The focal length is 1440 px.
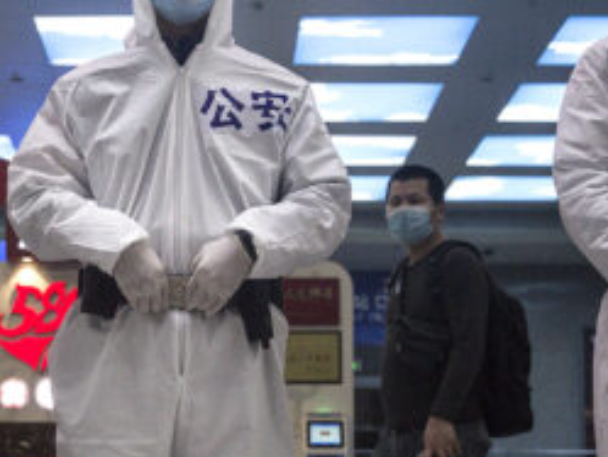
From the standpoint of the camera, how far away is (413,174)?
17.2 feet

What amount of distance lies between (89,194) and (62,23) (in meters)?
10.4

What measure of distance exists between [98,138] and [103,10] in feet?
32.9

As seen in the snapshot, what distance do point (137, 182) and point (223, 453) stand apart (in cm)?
59

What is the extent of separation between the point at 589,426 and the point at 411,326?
19.1 meters

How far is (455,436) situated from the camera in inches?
190

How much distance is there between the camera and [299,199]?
2932 millimetres

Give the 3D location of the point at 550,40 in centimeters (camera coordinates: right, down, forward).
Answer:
(228, -174, 1367)

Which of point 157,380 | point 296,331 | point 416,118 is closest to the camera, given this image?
point 157,380

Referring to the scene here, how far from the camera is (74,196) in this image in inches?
111

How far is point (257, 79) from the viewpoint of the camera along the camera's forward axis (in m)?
3.02

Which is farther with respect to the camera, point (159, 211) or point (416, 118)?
point (416, 118)

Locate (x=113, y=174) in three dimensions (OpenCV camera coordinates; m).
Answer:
(-0.39, -0.11, 2.90)

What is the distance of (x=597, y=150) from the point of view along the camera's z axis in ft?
10.1

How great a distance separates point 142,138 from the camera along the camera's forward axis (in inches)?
115

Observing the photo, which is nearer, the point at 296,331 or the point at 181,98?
the point at 181,98

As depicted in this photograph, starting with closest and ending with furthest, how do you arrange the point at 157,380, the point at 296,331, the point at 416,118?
the point at 157,380
the point at 296,331
the point at 416,118

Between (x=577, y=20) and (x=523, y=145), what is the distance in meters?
4.63

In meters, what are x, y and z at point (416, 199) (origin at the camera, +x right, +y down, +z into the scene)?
(0.40, -0.10, 5.16)

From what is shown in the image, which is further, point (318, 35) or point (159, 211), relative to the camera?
point (318, 35)

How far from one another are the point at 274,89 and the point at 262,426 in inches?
28.4

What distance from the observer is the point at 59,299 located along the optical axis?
38.4 ft

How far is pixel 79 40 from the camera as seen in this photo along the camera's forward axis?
13.6 meters
